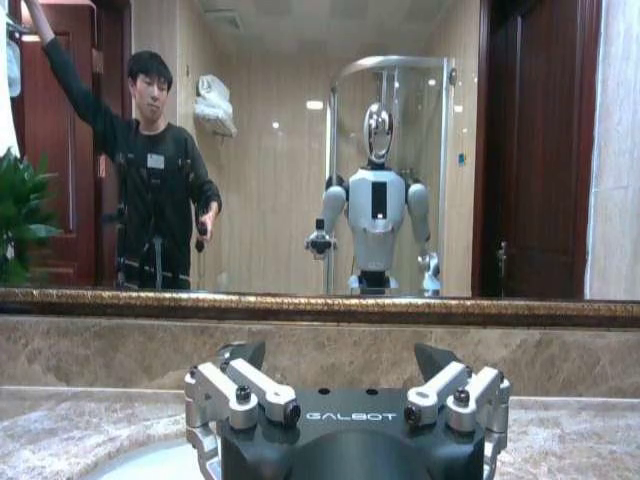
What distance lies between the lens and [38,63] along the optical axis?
3.680 feet

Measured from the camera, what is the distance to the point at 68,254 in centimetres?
112.0

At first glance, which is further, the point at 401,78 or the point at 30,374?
the point at 401,78

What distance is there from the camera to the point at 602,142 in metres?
0.860

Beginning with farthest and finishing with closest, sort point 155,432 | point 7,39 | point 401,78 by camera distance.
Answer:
point 401,78 > point 7,39 > point 155,432

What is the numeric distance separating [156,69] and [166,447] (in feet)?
3.037

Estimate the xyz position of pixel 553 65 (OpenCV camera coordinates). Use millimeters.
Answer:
(691, -412, 983)

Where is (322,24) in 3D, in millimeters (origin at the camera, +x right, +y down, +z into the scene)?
(-21, -814, 1586)

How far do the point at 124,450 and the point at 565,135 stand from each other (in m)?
1.161

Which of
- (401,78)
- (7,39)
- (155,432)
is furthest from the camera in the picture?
(401,78)

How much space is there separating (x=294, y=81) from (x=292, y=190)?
0.443 m

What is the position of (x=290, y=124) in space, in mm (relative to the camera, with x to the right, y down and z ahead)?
(-196, -492, 1759)

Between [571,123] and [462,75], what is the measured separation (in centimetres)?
55.2

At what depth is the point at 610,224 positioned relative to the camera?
85.0 cm

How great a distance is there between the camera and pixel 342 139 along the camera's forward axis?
1.754m

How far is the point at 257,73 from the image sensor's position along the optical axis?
5.670 feet

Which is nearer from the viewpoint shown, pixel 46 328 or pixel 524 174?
pixel 46 328

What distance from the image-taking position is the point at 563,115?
0.947 meters

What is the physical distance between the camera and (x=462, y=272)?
1.372 metres

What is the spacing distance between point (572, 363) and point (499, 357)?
0.095m

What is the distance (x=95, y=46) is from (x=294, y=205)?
0.978 meters

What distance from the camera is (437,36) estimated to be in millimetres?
1603

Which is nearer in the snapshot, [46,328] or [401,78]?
[46,328]
